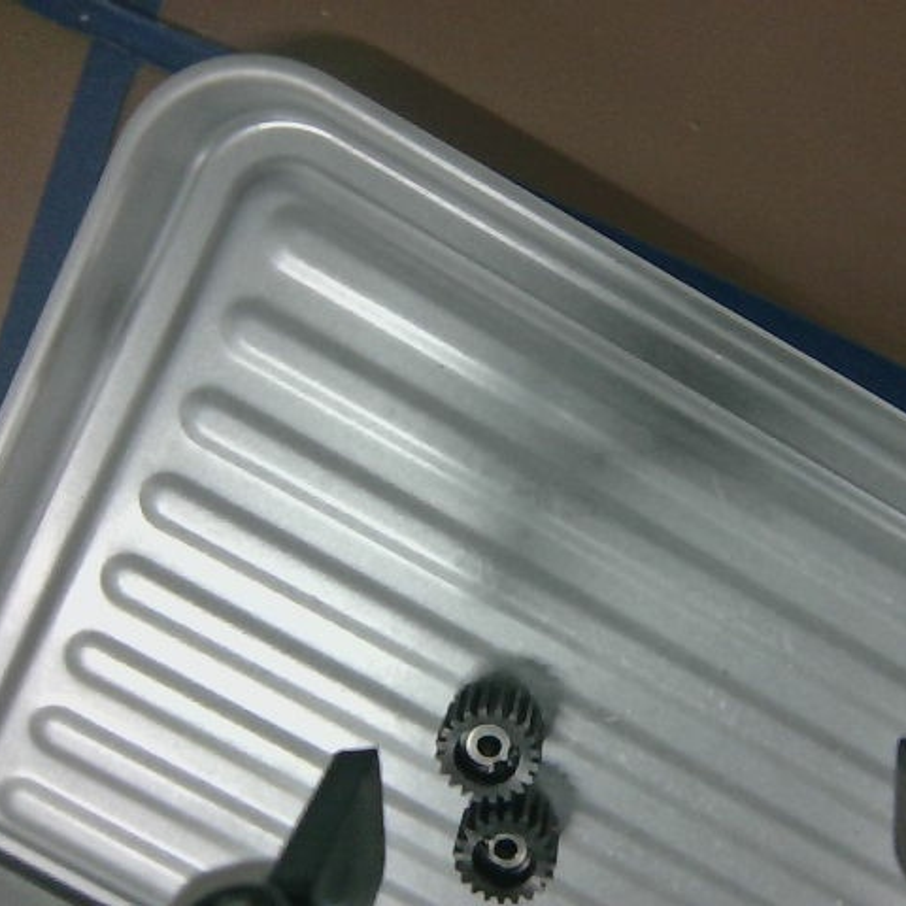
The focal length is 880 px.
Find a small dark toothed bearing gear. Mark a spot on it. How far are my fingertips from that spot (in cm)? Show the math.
Where the fingertips would meet: pixel (632, 769), depth ≈ 16.0 cm
Small dark toothed bearing gear: pixel (491, 735), depth ≈ 18.0 cm
Forward = object depth - fingertip depth = 18.0 - 16.0 = 2.0 cm
Right of the fingertips ≈ -2.7 cm
Down from the fingertips ≈ 0.0 cm
Distance = √(forward² + right² + down²) = √(2.0² + (-2.7)² + 0.0²) = 3.4 cm
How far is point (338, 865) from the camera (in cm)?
11.9
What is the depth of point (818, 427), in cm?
17.2
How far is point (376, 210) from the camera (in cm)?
16.7
